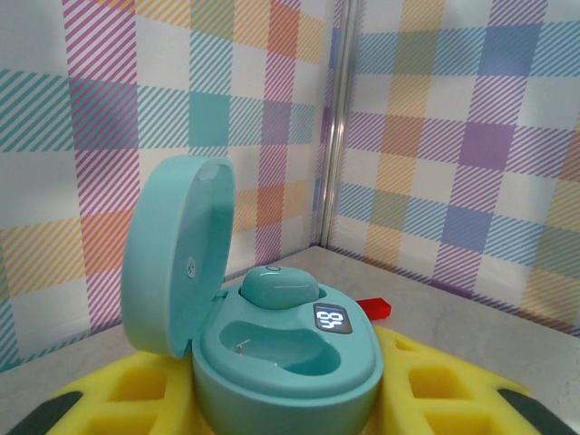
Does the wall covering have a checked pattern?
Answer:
Yes, it is covered in multicoloured checks.
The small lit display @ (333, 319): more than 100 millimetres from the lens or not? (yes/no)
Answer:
no
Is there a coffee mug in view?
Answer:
No, there isn't.
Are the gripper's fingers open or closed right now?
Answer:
The yellow fingers are open, with a gap between them.
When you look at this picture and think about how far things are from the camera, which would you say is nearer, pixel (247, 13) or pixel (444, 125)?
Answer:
pixel (247, 13)
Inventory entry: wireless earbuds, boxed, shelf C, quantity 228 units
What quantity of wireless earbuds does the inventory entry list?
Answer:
The entry lists 228 units.
